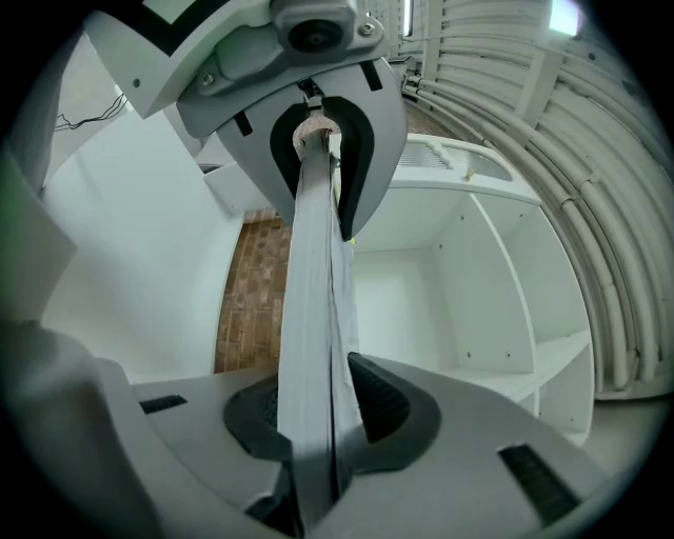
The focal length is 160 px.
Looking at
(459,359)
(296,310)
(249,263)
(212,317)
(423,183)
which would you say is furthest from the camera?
(249,263)

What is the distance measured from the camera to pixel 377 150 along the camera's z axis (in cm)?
6.9

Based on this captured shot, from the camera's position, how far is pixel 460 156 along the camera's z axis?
0.340 meters

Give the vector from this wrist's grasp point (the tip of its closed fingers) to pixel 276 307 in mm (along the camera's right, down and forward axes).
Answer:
(-210, 68, 433)

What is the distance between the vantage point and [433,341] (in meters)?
0.380

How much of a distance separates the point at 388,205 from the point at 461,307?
0.320 meters

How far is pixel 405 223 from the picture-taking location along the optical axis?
38.8 cm

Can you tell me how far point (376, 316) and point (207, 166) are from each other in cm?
89.0

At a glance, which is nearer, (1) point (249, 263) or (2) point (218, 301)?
(2) point (218, 301)

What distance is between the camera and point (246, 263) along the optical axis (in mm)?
632

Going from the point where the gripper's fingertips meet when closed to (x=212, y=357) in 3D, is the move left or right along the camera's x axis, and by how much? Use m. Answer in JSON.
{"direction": "left", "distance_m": 0.393}

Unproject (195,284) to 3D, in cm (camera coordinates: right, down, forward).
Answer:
(-46.9, 3.5, 42.1)

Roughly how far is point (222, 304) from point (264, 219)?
0.447m

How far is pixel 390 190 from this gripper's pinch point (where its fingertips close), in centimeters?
31.6

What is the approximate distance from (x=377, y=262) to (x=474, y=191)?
0.330 metres

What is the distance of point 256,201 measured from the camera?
62.2 cm

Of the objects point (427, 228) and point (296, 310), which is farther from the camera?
point (427, 228)

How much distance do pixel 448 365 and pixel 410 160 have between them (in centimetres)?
55.0

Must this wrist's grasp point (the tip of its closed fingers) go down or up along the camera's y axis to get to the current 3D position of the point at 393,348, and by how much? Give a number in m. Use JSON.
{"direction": "down", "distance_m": 0.147}

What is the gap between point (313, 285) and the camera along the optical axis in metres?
0.065

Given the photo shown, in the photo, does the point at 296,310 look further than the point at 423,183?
No

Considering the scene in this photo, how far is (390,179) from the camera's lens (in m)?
0.084

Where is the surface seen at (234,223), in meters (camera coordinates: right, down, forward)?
(-0.462, -0.227, 0.622)

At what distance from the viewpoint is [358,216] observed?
101 mm

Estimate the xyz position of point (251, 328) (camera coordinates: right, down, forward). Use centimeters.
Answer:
(-31.0, 19.8, 51.4)

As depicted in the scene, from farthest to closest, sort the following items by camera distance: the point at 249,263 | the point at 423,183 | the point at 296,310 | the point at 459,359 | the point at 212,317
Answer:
the point at 249,263 → the point at 212,317 → the point at 459,359 → the point at 423,183 → the point at 296,310
